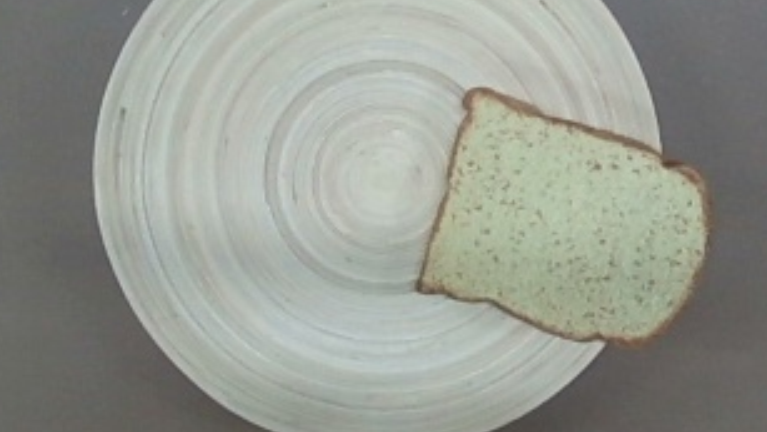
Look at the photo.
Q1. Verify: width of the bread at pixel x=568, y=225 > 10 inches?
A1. no

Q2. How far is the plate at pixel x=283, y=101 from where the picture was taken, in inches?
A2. 20.7 inches

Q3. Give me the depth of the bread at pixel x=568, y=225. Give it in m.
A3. 0.507 metres

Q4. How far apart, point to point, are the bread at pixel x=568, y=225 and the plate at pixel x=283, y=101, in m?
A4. 0.168 metres

